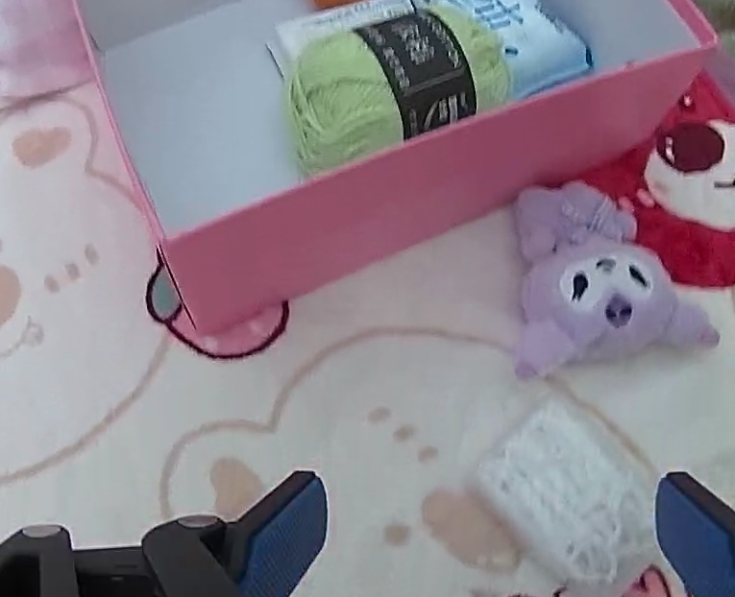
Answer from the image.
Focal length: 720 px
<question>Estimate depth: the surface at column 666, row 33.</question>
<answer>Roughly 34.6 cm.</answer>
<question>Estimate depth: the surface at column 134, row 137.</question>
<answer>Roughly 38.9 cm.</answer>
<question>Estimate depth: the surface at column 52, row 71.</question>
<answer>Roughly 38.9 cm.</answer>
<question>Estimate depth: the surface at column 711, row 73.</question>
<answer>Roughly 44.6 cm.</answer>
